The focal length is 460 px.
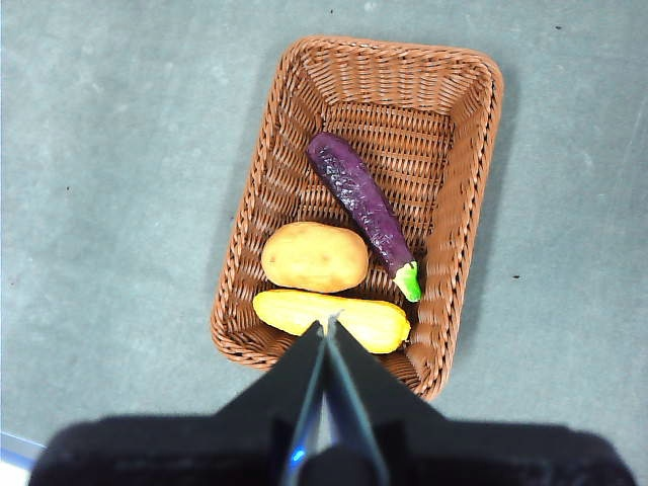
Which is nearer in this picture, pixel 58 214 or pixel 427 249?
pixel 427 249

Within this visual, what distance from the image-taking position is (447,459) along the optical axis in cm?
5.3

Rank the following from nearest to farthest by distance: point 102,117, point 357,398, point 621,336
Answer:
point 357,398 < point 621,336 < point 102,117

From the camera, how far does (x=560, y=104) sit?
424mm

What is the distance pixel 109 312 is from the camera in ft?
1.52

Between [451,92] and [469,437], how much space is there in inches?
15.64

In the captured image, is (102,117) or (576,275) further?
(102,117)

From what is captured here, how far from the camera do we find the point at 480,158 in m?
0.36

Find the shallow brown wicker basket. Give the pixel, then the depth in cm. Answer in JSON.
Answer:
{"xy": [268, 181], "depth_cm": 40.4}

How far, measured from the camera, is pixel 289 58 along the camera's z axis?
0.41m

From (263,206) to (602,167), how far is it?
303mm

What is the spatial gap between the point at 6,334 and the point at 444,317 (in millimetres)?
448

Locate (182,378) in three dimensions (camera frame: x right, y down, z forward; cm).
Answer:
(-14.2, 13.1, 43.7)

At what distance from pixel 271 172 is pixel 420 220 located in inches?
5.57

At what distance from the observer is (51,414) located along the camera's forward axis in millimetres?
453

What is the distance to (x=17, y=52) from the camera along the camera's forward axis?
550 mm

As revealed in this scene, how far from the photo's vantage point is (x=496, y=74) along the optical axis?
0.37 metres

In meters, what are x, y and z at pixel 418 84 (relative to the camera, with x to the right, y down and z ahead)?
(0.078, -0.142, 0.412)
